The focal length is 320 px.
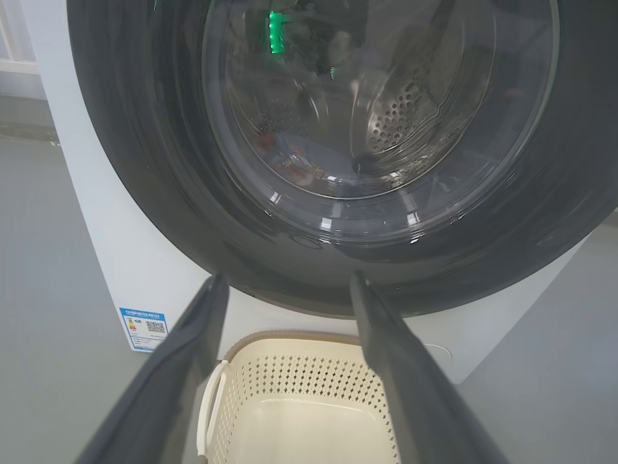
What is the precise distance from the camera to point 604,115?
0.243 metres

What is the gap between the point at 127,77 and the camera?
0.768 ft

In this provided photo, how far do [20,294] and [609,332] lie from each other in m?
1.285

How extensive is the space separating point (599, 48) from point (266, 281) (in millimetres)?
348

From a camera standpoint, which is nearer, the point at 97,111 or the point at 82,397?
the point at 97,111

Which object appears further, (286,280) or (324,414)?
(324,414)

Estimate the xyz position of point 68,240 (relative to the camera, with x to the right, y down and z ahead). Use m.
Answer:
(-0.555, 0.021, 0.694)

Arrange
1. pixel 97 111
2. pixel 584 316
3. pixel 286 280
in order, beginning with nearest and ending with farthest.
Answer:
pixel 97 111
pixel 286 280
pixel 584 316

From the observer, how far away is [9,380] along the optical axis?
1.495ft

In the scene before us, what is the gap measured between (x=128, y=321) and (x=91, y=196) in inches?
8.61

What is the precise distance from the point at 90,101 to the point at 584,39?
0.380 metres

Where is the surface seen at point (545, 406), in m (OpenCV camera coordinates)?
(0.424, 0.313, 0.562)

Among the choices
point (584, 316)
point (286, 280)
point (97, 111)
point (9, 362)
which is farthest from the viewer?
point (584, 316)

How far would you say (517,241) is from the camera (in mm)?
312

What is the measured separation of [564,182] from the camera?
0.278 m

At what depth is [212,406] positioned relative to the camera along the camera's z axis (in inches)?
14.85

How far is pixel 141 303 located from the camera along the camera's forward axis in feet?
1.424

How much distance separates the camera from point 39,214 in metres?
0.743

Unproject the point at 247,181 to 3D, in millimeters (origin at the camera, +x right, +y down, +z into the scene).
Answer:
(-64, -52, 322)

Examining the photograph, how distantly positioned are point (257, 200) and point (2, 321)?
22.45 inches

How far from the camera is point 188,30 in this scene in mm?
238

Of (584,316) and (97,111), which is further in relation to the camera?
(584,316)

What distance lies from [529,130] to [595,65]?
61mm
